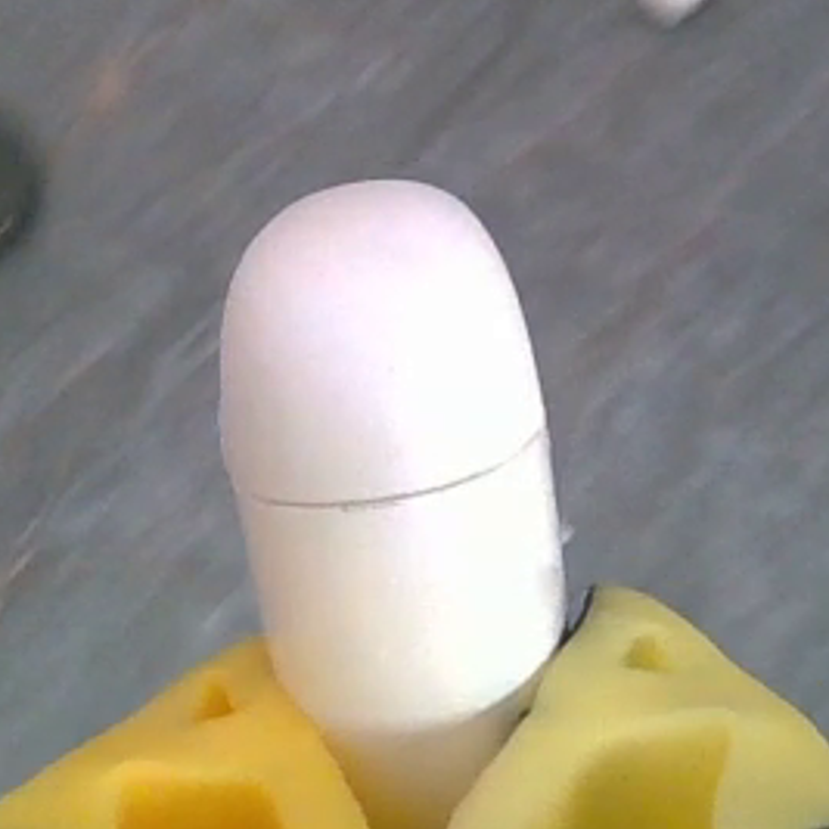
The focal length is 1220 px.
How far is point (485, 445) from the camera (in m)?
0.076
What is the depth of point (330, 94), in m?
0.384
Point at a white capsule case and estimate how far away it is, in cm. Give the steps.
Position in the image: (380, 395)
Edges: (247, 546), (550, 478)
Apparent size = √((550 − 247)² + (546 − 478)²) = 311 px
Actual size ≈ 2.0 cm
Distance from the camera = focal length × actual size ÷ apparent size = 1220 × 2.0 ÷ 311 = 7.8 cm
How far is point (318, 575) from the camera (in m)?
0.075
